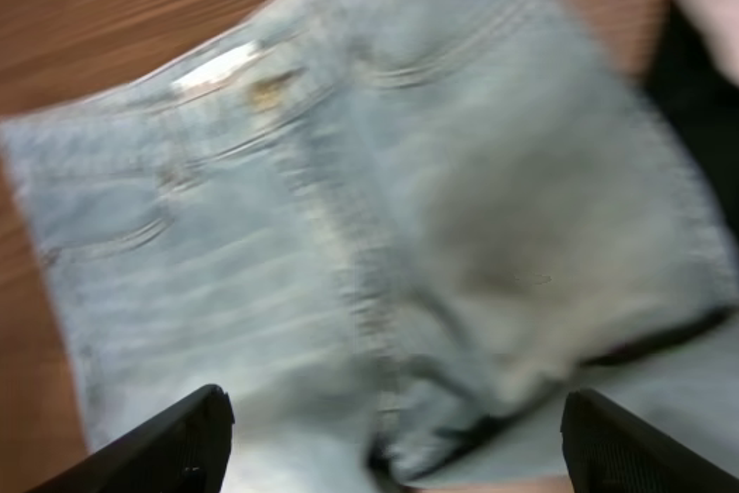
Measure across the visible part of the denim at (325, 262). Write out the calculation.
Physical size ≈ 44.5 cm
Opposite edges: (64, 343), (681, 152)
Size in pixels = sqrt((681 - 64)^2 + (343 - 152)^2) = 646 px
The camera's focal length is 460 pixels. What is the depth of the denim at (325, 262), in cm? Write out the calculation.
Depth = focal length * physical size / size in pixels = 460 * 44.5 / 646 = 31.7 cm
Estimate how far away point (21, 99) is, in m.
0.318
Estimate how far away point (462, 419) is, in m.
0.303
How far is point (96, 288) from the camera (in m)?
0.338
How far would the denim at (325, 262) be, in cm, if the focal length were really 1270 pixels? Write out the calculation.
Depth = focal length * physical size / size in pixels = 1270 * 44.5 / 646 = 87.5 cm
